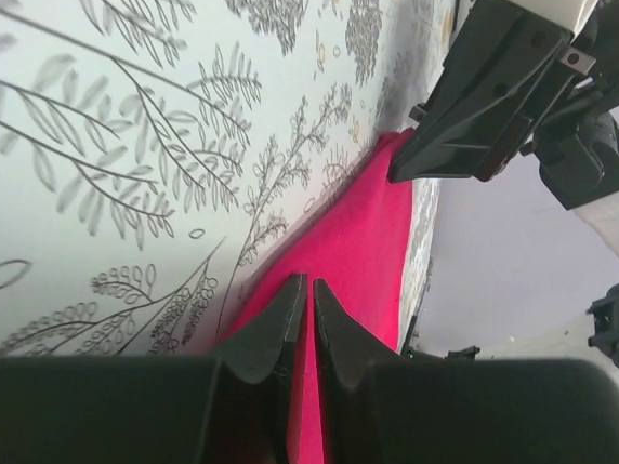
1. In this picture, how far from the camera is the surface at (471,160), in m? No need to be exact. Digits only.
0.29
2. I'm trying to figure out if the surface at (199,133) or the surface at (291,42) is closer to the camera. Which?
surface at (199,133)
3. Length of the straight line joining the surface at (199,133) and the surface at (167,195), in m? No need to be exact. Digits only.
0.02
